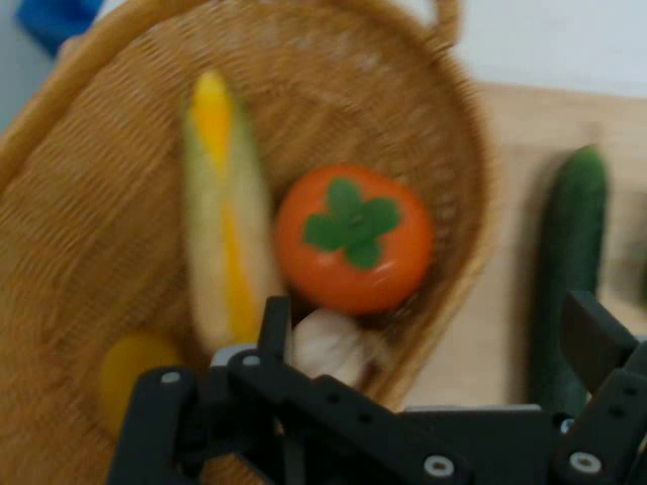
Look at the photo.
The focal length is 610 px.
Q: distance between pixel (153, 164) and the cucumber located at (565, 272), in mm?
266 mm or so.
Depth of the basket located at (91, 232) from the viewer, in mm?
396 mm from the camera.
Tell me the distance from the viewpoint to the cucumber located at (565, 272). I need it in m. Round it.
The cucumber located at (565, 272) sits about 0.35 m away.
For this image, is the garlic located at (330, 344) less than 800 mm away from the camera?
Yes
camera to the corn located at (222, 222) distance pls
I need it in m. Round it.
I'd estimate 0.35 m.
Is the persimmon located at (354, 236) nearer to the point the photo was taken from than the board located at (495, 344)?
Yes
